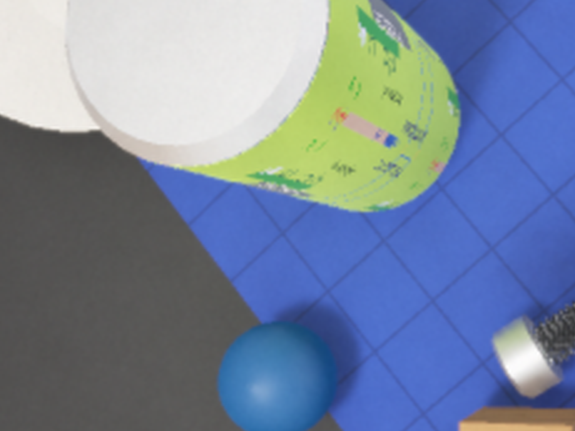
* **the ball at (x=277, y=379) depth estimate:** 268 mm.
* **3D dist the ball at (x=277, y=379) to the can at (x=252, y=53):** 121 mm.
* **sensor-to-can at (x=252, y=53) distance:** 184 mm.
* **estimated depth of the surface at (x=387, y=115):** 223 mm.
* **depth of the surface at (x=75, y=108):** 338 mm.
